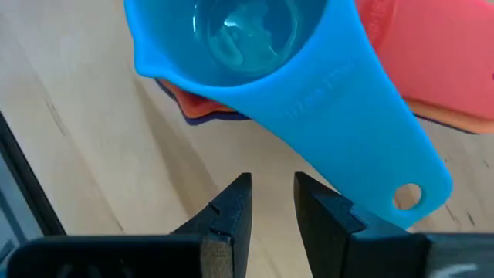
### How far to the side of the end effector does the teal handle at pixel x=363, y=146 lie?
2.4 cm right or so.

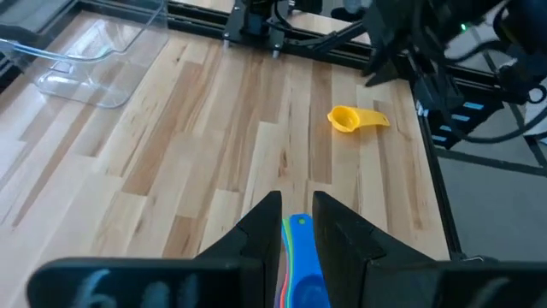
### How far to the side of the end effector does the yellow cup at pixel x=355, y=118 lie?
13.5 cm right or so.

